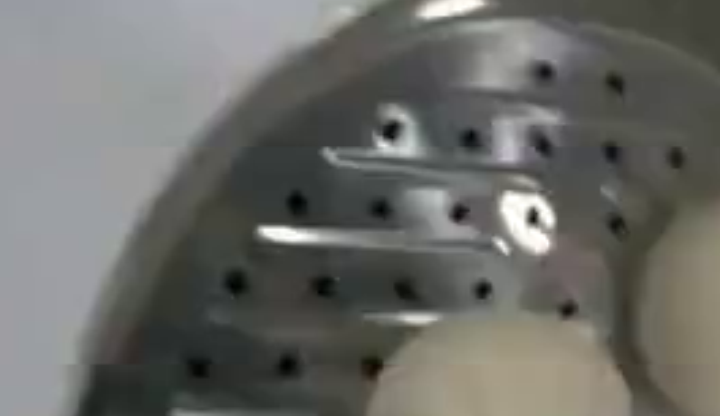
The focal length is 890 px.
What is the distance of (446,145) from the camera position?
270mm

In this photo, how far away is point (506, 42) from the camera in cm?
27.7

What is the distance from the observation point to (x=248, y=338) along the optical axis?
25.1 cm

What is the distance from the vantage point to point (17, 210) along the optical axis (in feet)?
1.260

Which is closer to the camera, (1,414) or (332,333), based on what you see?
(332,333)

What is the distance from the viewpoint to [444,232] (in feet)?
0.879

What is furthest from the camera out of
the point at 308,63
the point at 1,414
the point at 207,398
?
the point at 1,414

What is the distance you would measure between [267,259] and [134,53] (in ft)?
0.597

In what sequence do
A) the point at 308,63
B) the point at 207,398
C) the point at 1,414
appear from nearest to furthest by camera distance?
the point at 308,63, the point at 207,398, the point at 1,414

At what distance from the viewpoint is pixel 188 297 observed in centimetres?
24.7

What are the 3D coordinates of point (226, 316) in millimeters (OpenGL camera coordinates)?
(-36, -30, -250)

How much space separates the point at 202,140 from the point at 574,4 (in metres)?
0.140

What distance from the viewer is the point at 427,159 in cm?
26.8

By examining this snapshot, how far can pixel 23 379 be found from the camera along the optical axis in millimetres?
377

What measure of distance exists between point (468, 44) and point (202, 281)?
106mm

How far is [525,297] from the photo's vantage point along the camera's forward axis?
27.3cm

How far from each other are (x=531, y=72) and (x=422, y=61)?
3.6 centimetres

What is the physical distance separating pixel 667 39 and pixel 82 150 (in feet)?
0.800

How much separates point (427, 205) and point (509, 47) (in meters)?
0.056

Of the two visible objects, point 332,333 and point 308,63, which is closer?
point 308,63

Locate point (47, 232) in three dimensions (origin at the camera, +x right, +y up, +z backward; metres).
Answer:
(-0.129, -0.011, -0.385)

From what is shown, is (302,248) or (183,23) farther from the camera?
(183,23)

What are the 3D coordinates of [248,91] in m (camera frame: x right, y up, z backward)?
(-0.022, 0.024, -0.187)
